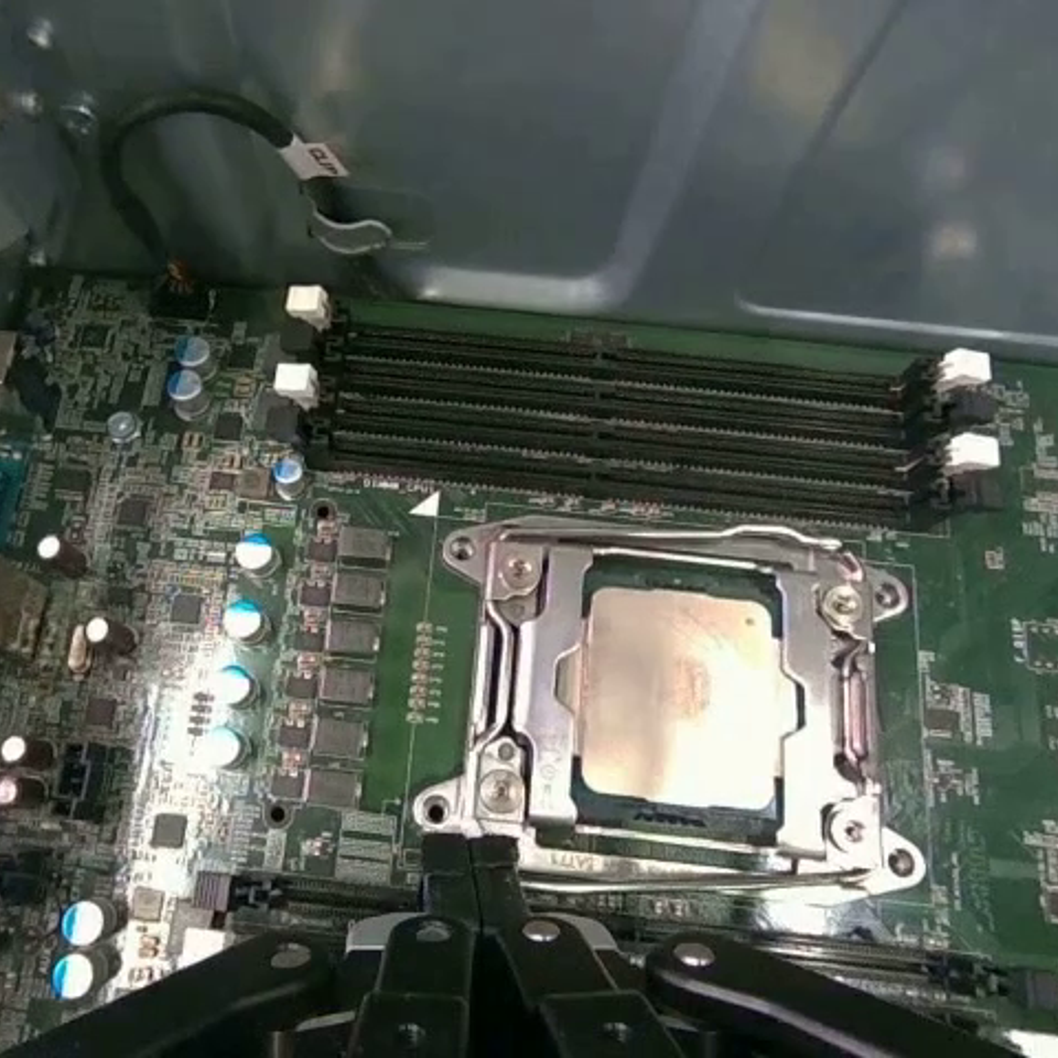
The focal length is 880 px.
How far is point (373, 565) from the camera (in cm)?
19.1
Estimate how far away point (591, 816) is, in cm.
17.6
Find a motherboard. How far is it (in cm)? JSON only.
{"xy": [276, 673], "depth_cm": 18.6}
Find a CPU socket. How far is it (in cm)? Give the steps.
Location: (673, 695)
Edge pixels: (666, 889), (681, 533)
Size in the image = sqrt((681 - 666)^2 + (889 - 533)^2) = 356 px
Actual size: about 7.5 cm
Distance from the camera = focal length * actual size / size in the image = 880 * 7.5 / 356 = 18.5 cm
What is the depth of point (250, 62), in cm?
15.7
